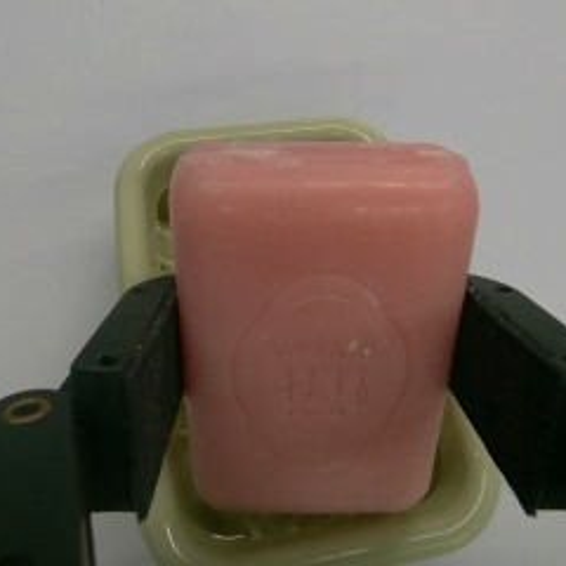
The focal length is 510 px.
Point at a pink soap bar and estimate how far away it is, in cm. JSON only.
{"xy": [324, 229], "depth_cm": 8.2}
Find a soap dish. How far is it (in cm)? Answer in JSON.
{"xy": [196, 536], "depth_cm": 11.2}
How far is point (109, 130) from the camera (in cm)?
18.7
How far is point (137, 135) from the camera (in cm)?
18.7
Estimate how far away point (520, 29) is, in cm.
22.3
